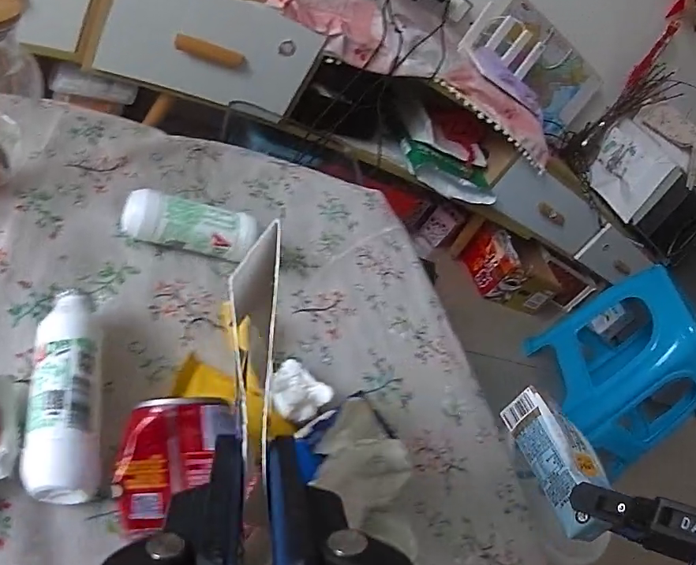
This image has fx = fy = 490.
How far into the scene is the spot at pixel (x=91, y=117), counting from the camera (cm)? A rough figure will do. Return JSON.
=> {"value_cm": 38}
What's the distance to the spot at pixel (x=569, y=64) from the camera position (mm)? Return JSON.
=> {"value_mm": 1230}
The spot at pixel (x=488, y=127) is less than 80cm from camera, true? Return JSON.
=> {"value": false}
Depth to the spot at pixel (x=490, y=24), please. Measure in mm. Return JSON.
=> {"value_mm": 1068}
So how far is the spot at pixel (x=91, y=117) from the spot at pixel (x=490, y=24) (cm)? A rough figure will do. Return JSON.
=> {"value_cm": 104}
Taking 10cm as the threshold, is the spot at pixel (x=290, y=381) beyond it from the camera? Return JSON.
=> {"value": true}
